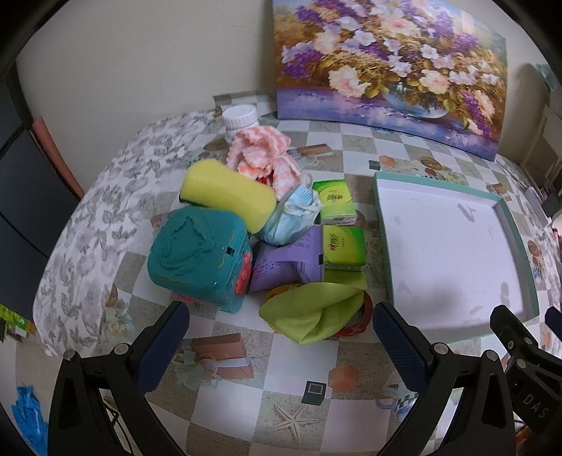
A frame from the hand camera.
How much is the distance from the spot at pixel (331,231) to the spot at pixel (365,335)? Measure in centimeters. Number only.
11.9
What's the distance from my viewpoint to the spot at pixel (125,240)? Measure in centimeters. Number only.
28.9
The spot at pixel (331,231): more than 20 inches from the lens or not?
No.
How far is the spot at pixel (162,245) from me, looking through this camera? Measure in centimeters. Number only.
16.6
